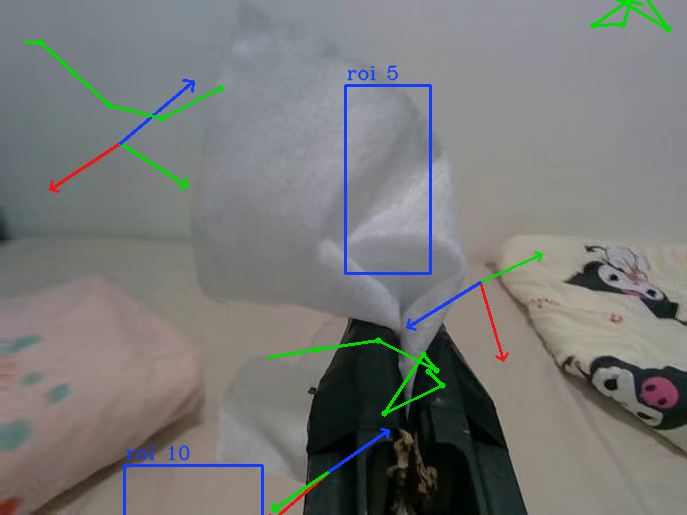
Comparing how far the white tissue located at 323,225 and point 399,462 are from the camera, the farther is the white tissue located at 323,225.
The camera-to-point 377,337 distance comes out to 8 centimetres.
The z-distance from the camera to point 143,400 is 50 centimetres.
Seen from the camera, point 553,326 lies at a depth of 75 centimetres.
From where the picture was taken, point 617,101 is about 88 centimetres away.
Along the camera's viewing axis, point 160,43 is 88 centimetres out.
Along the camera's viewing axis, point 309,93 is 9 centimetres out.
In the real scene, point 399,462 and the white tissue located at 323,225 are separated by 4 centimetres, point to point.
